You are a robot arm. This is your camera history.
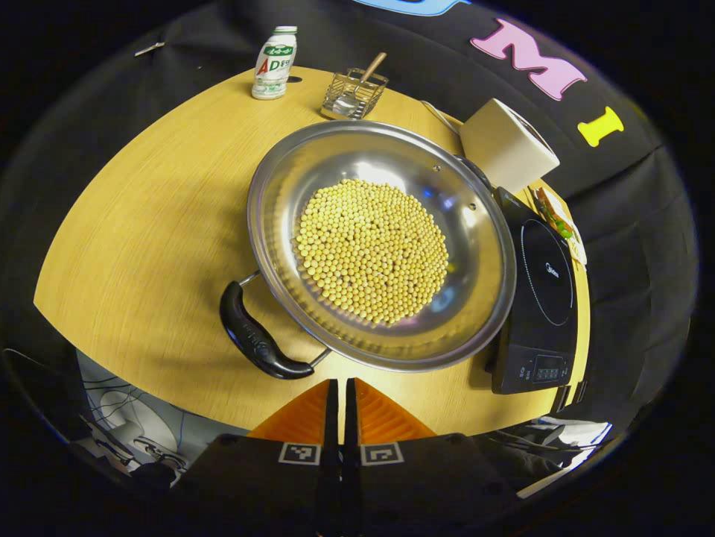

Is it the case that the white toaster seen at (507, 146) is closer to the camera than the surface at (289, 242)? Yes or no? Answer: No.
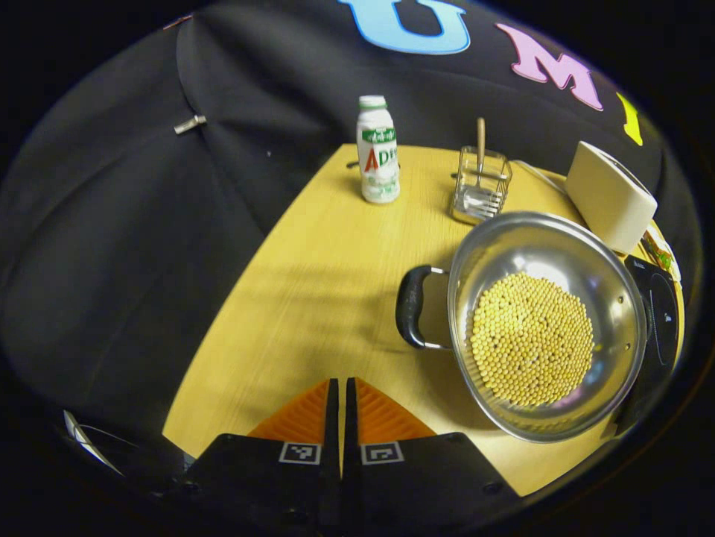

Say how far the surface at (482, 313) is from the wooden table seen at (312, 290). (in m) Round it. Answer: 0.19
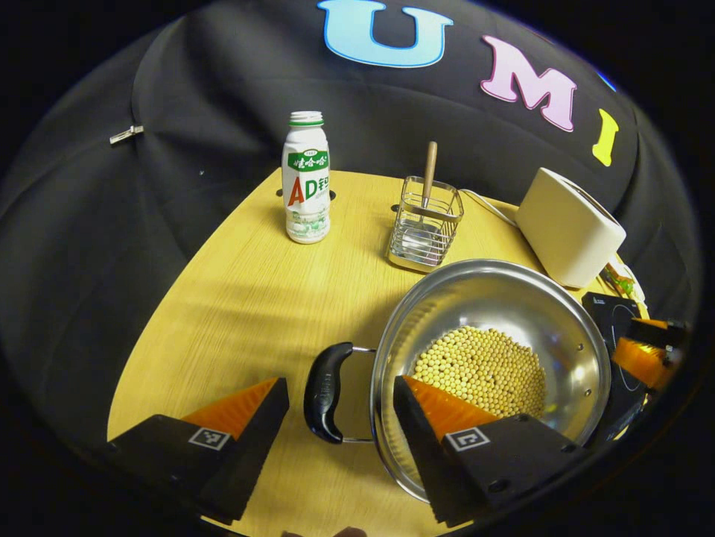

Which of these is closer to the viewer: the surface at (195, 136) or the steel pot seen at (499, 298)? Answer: steel pot seen at (499, 298)
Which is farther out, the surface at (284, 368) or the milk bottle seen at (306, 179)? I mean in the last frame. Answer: milk bottle seen at (306, 179)
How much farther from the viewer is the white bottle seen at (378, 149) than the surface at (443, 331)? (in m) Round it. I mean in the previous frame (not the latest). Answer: 0.07
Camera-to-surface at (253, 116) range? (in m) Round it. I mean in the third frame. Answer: 0.42
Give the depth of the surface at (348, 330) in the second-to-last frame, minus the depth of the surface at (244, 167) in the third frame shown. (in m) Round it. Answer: -0.29
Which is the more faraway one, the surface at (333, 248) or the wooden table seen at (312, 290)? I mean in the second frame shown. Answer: surface at (333, 248)
